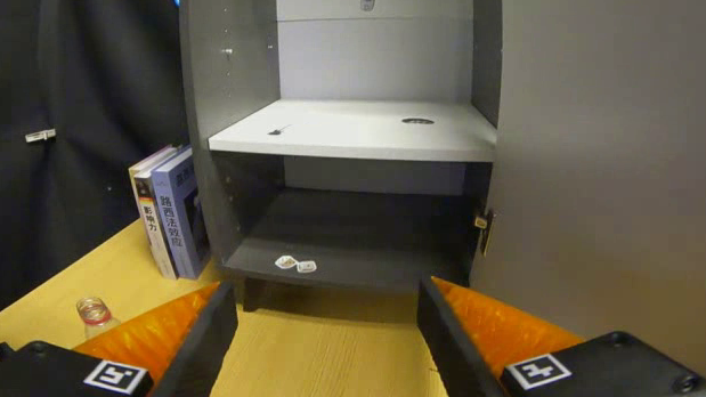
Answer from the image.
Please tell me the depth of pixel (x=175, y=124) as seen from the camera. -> Looks like 78.5 cm.
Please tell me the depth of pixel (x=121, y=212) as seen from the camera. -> Looks like 87.2 cm.
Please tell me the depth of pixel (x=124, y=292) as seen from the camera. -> Looks like 53.8 cm.
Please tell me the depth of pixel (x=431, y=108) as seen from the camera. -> Looks like 49.8 cm.
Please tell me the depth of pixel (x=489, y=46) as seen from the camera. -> Looks like 39.9 cm.
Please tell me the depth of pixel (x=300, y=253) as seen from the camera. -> Looks like 52.6 cm.
